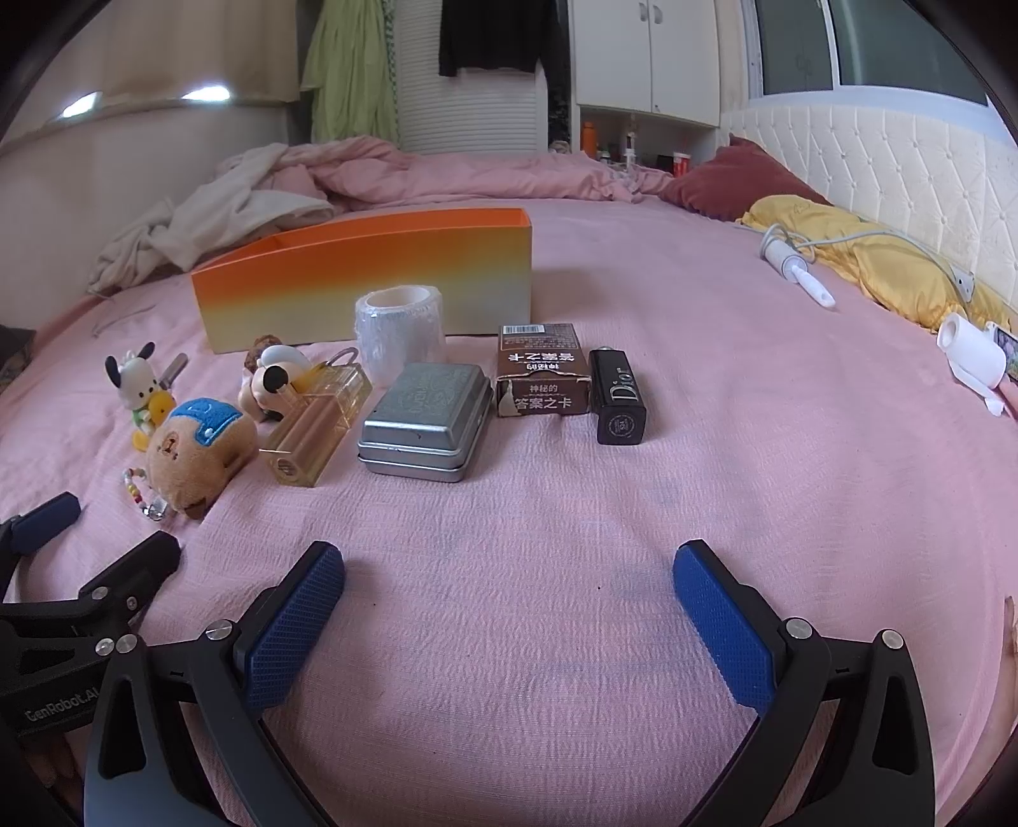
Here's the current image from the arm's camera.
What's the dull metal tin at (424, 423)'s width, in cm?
4.2 cm

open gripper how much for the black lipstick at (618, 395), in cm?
1.9 cm

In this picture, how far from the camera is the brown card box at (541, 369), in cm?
15.9 cm

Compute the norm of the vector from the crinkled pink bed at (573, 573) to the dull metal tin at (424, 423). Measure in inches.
2.6 in

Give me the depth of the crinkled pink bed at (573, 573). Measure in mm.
103 mm

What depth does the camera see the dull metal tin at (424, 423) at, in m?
0.128 m

